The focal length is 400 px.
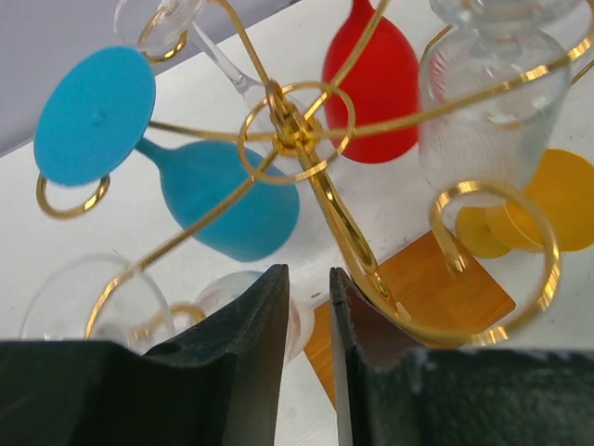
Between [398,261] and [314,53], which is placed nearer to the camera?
[398,261]

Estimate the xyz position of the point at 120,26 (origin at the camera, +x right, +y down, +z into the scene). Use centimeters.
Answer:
(-19.4, -21.7, 45.6)

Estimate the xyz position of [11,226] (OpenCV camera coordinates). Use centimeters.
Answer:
(-36.8, 0.4, 53.9)

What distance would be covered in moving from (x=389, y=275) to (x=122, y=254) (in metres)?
0.330

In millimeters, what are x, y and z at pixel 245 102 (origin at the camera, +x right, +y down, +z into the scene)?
(-64, -152, 517)

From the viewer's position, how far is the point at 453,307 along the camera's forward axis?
1.399 feet

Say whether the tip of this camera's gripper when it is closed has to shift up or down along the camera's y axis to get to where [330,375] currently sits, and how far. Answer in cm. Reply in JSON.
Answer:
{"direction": "down", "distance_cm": 15.2}

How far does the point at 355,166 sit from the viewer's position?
0.494 m

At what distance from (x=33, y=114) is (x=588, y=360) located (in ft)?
2.056

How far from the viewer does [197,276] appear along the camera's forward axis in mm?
499

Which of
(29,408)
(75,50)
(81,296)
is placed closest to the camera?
(29,408)

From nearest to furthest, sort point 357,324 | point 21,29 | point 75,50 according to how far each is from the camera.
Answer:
point 357,324 < point 21,29 < point 75,50

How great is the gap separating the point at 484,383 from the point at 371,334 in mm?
52

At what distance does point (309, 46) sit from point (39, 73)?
318 millimetres

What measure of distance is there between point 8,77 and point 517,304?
62.3 centimetres

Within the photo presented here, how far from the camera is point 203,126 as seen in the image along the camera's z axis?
52.5 centimetres

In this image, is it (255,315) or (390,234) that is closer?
(255,315)

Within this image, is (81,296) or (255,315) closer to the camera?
(255,315)

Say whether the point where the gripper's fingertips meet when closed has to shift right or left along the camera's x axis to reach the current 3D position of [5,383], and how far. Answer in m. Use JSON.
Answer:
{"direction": "left", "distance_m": 0.028}

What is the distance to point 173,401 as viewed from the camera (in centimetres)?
4.8

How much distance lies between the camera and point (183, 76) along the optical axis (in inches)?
21.21

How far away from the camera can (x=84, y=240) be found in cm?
52.4

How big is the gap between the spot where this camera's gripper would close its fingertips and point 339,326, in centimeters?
6.0

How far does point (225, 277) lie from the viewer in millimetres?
490

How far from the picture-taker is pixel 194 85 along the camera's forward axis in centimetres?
53.5

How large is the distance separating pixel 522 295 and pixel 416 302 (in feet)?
0.426

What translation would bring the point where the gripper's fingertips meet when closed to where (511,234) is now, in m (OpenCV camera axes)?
(0.171, -0.009, 0.166)
